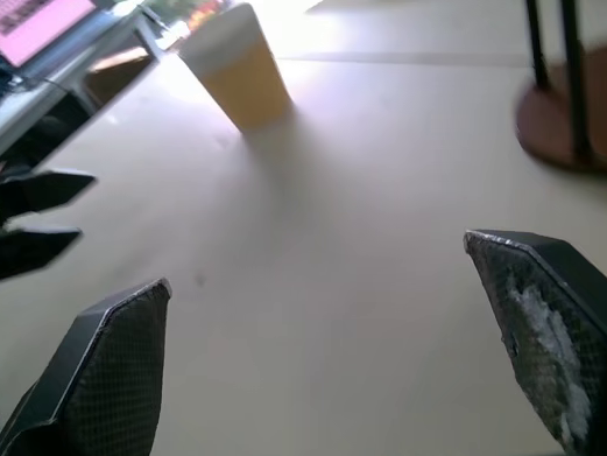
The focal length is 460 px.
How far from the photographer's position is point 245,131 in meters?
0.41

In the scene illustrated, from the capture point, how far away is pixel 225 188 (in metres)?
0.35

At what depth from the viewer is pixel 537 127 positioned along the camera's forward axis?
0.753ft

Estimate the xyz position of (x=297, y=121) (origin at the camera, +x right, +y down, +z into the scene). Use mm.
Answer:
(-5, -85, 372)

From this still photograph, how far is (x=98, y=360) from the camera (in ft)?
0.22

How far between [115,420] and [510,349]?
0.231 ft

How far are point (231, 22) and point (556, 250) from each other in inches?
14.16

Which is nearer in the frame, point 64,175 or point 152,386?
point 152,386

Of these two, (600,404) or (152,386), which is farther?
(152,386)

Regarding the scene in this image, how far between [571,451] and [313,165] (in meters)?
0.26

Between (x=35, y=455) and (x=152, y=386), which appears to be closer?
(x=35, y=455)

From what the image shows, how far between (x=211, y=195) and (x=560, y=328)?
30.7 centimetres

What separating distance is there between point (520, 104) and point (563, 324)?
0.679ft

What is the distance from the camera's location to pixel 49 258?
29.9cm

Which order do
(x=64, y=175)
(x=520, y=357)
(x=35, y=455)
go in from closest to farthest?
(x=35, y=455), (x=520, y=357), (x=64, y=175)

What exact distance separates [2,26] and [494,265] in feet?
5.87

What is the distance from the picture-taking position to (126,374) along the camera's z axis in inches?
2.92

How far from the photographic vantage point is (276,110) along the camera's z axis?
39.7 cm

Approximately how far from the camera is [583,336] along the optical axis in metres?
0.06

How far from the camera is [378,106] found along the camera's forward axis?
0.32 meters

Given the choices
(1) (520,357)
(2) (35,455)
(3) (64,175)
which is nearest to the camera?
(2) (35,455)

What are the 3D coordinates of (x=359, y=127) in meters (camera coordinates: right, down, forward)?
(0.037, -0.068, 0.317)

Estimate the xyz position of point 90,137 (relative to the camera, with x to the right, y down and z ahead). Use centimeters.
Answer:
(-29.8, -12.7, 62.8)
